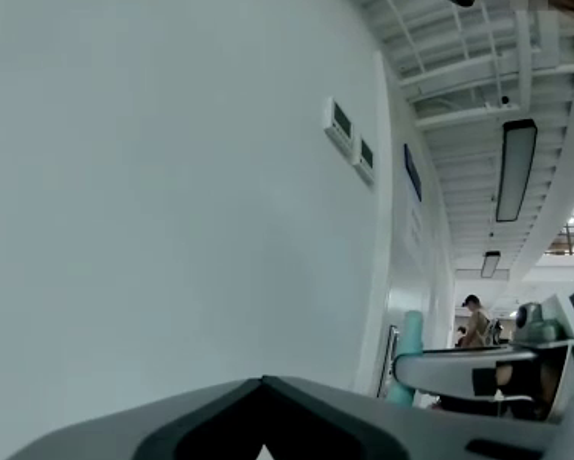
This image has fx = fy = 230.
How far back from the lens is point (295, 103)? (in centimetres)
35.0
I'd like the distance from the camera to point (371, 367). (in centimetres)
44.1
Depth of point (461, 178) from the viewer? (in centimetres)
195.3
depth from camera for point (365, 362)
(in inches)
17.7
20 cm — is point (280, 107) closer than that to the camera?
No.
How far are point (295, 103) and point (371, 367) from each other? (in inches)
21.0
